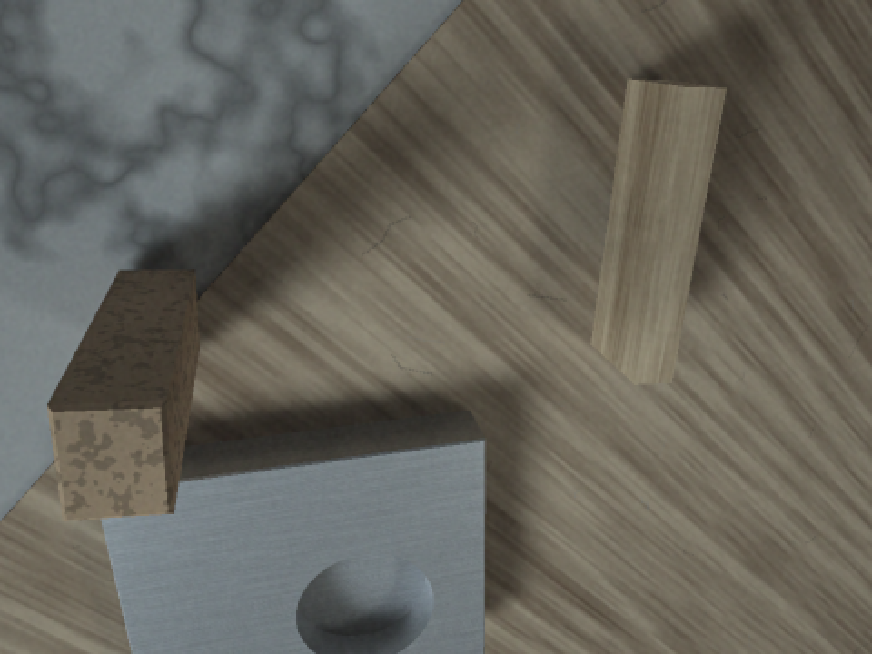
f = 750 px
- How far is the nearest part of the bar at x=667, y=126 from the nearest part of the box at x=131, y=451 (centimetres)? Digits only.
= 10.0
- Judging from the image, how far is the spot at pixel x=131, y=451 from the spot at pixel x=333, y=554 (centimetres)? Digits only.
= 9.0
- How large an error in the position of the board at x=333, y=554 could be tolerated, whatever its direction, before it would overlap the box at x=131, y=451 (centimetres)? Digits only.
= 2.6
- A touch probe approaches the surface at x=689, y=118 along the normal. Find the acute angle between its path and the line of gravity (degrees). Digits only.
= 1
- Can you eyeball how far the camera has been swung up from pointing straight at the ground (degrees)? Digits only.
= 26
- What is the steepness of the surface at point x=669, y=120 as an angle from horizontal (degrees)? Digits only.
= 89
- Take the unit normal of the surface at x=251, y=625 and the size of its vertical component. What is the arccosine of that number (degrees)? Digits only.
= 0
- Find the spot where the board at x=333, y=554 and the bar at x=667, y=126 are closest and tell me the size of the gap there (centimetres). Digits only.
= 3.7
